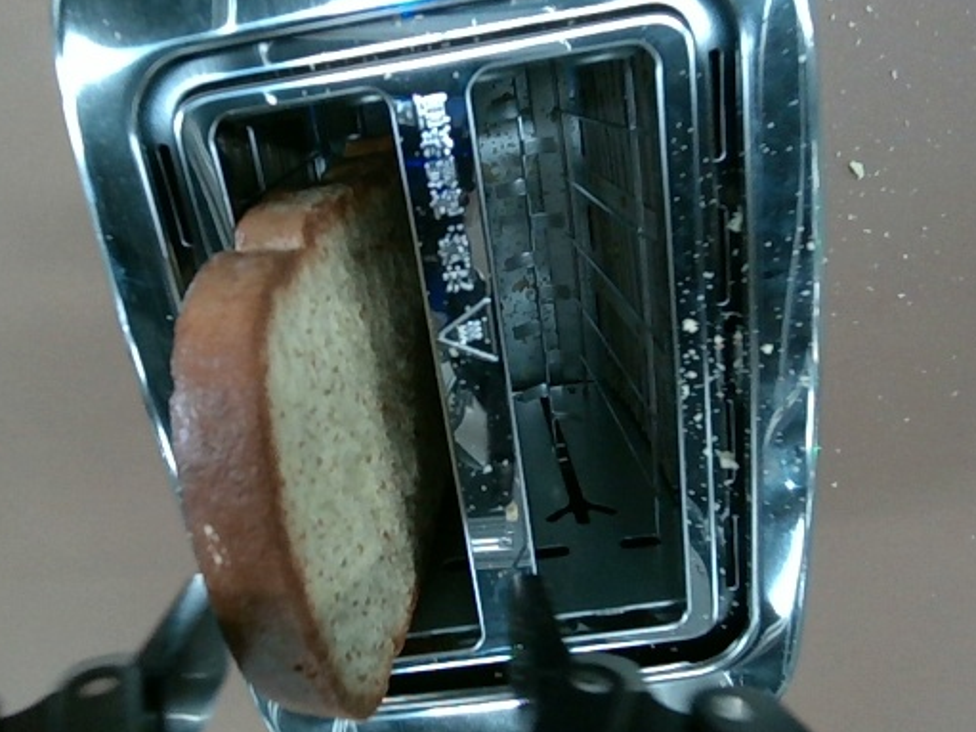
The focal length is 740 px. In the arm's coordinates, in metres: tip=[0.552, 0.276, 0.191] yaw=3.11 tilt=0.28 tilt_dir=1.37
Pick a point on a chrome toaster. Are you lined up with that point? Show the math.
Chrome toaster: at (573, 41)
Spot straight below the gripper: (366, 607)
Error right in the image: about 0.042 m
Error up in the image: about 0.116 m
Image right, in the arm's axes = (cos(yaw), sin(yaw)) = (cos(3.11), sin(3.11)) = (-1.000, 0.032)
Image up, in the arm's axes = (-sin(yaw), cos(yaw)) = (-0.032, -1.000)
Move = error right * image right + error up * image up = 0.042 * (-1.000, 0.032) + 0.116 * (-0.032, -1.000) = (-0.046, -0.115) m
New position = tip + move = (0.552, 0.276) + (-0.046, -0.115) = (0.506, 0.161) m
Length of the move = sqrt((-0.046)^2 + (-0.115)^2) = 0.124 m
Lined up (within 0.02 m)? 0.124 >= 0.02, so no
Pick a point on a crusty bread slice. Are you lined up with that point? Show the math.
Crusty bread slice: at (306, 404)
Spot straight below the gripper: (366, 607)
Error right in the image: about -0.008 m
Error up in the image: about 0.056 m
Image right, in the arm's axes = (cos(yaw), sin(yaw)) = (cos(3.11), sin(3.11)) = (-1.000, 0.032)
Image up, in the arm's axes = (-sin(yaw), cos(yaw)) = (-0.032, -1.000)
Move = error right * image right + error up * image up = -0.008 * (-1.000, 0.032) + 0.056 * (-0.032, -1.000) = (0.006, -0.056) m
New position = tip + move = (0.552, 0.276) + (0.006, -0.056) = (0.558, 0.220) m
Length of the move = sqrt(0.006^2 + (-0.056)^2) = 0.056 m
Lined up (within 0.02 m)? 0.056 >= 0.02, so no
